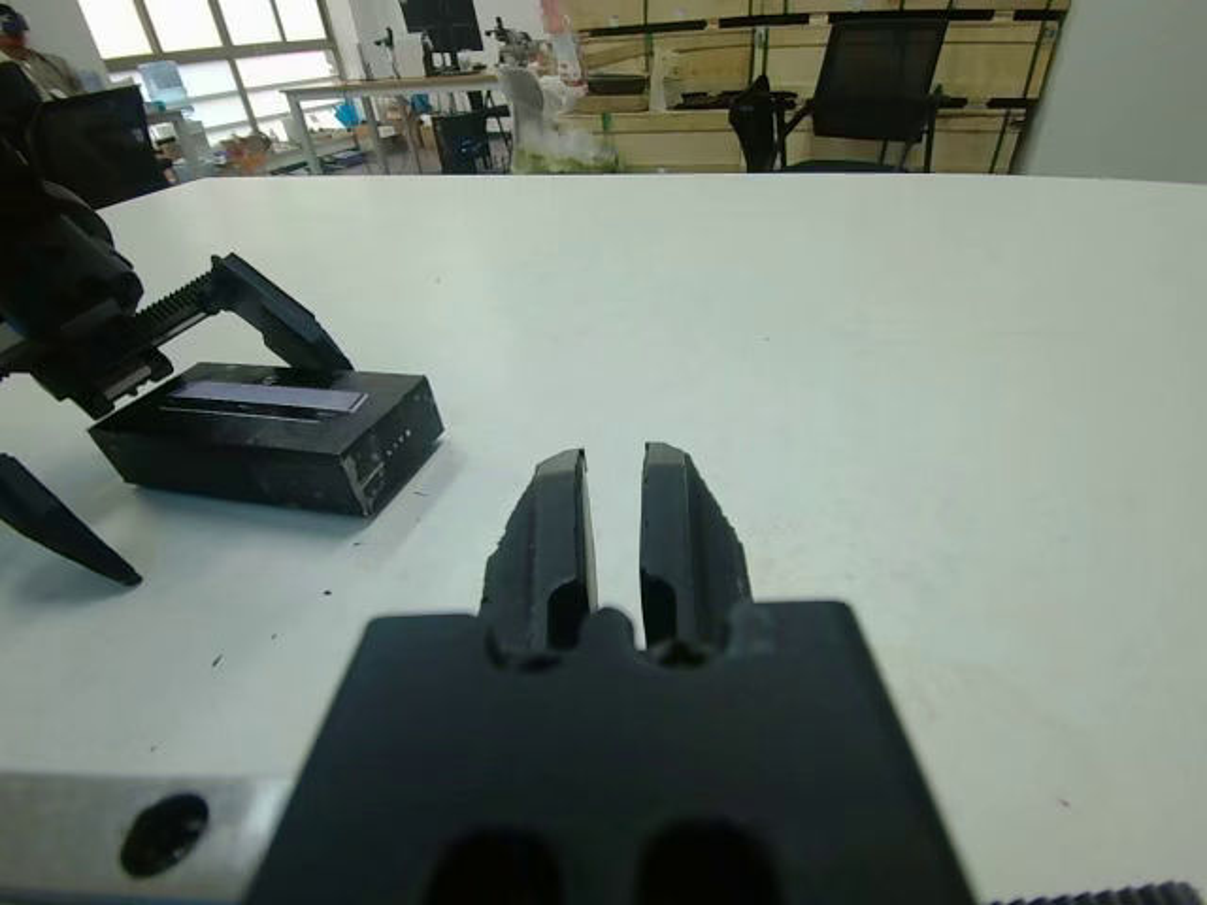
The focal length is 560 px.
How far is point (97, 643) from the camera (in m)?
0.155
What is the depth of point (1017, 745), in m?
0.119
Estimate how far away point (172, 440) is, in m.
0.195
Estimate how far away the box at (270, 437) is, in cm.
20.2
